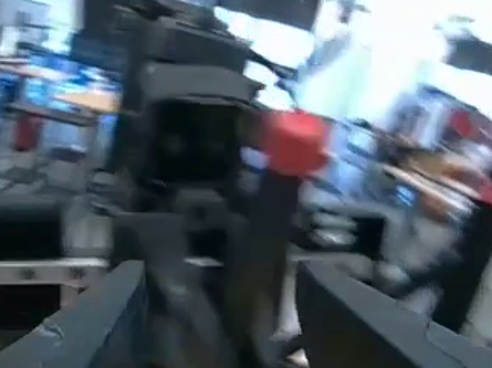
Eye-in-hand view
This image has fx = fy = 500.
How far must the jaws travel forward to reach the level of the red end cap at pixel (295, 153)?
0.2 in

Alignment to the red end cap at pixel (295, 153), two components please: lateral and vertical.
0.6 in to the right, 1.1 in up

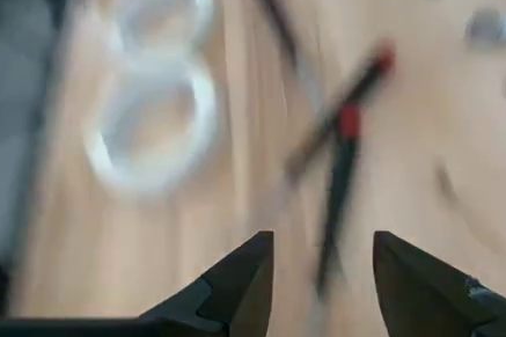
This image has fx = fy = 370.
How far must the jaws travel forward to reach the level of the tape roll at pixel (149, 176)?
5.9 in

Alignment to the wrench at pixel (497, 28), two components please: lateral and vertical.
4.9 in to the right, 2.5 in up

